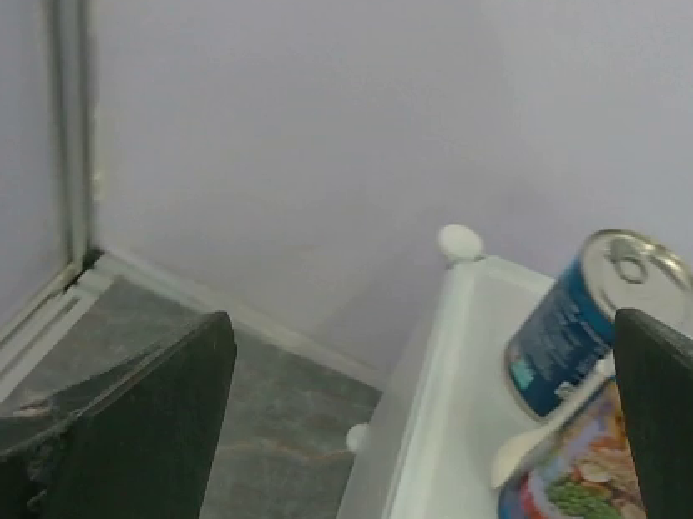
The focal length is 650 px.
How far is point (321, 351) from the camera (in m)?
0.76
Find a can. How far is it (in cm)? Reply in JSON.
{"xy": [618, 271], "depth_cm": 38.5}
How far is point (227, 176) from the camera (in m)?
0.67
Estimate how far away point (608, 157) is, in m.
0.53
